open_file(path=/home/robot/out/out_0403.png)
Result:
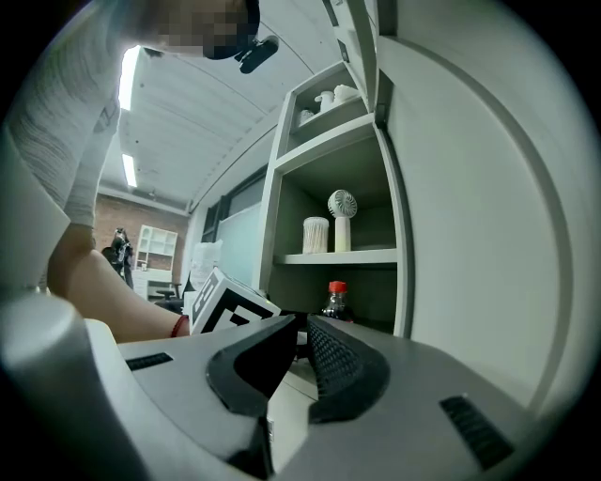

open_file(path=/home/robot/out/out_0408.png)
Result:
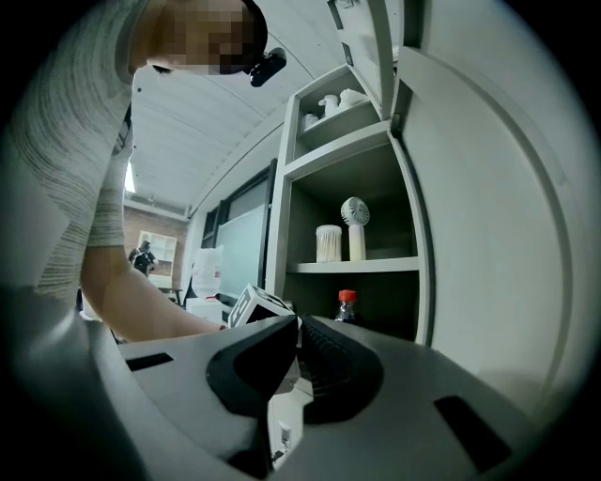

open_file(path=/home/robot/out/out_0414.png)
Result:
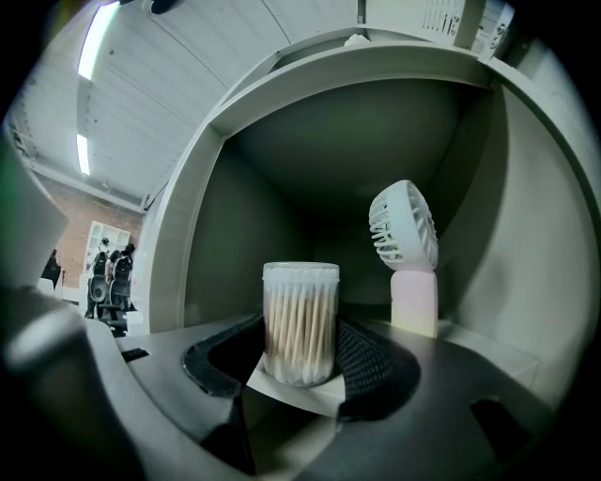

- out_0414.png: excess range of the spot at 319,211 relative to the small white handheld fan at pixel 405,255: 27.5 cm
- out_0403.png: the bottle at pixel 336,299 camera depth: 22.9 cm
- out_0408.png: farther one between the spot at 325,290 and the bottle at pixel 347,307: the spot at 325,290
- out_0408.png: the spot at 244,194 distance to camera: 230.3 cm
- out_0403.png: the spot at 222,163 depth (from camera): 208.7 cm
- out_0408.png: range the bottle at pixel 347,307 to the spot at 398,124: 31.1 cm
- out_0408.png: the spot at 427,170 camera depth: 12.4 cm
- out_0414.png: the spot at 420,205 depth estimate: 7.1 cm
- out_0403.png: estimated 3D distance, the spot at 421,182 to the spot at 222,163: 283.4 cm
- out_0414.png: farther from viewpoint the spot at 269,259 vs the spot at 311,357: the spot at 269,259
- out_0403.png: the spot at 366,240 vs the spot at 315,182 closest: the spot at 315,182
